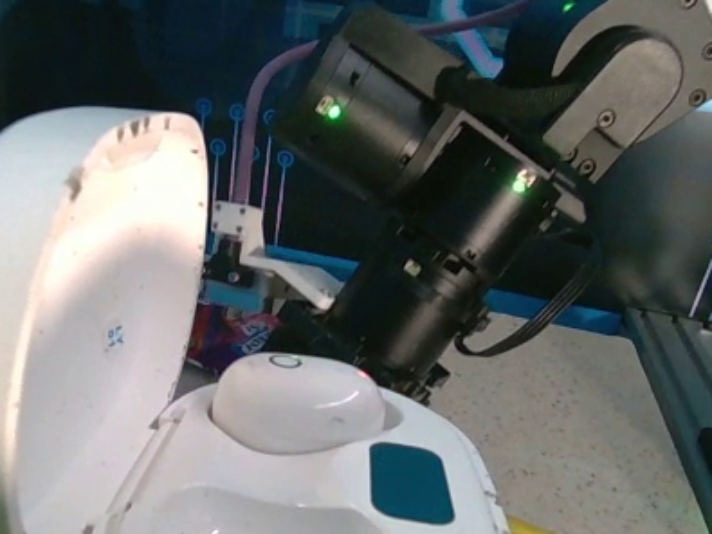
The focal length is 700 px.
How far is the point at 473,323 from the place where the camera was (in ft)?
1.05

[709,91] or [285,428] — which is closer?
[285,428]

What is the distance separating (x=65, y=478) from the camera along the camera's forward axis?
0.255ft

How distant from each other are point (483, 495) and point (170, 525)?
0.04 m

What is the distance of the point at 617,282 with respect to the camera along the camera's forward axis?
718mm

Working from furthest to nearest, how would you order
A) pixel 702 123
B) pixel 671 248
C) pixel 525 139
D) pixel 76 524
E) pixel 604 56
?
pixel 671 248, pixel 702 123, pixel 525 139, pixel 604 56, pixel 76 524

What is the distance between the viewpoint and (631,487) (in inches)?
18.02

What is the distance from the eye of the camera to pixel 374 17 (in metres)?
0.28

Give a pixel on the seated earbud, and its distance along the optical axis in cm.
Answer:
(294,401), 8.7 cm

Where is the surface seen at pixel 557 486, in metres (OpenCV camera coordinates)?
(0.127, 0.138, 0.448)

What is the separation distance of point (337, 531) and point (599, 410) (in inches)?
20.00

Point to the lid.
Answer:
(54, 336)

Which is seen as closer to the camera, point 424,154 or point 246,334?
point 424,154

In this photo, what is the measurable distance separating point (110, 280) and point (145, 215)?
0.01 m

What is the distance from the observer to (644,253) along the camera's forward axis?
0.70 meters

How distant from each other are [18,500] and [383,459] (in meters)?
0.04

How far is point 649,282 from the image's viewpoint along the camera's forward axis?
71.3 cm

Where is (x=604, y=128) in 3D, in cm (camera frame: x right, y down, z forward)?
(9.3, -5.2, 27.5)

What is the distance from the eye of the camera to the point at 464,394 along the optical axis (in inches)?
20.95
